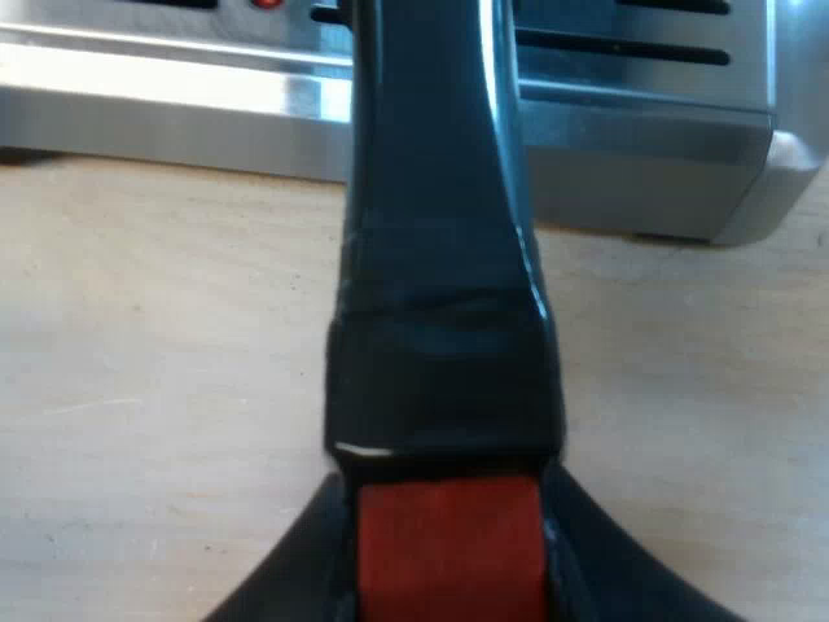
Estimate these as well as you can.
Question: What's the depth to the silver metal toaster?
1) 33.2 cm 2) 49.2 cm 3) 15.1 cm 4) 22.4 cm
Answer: 4)

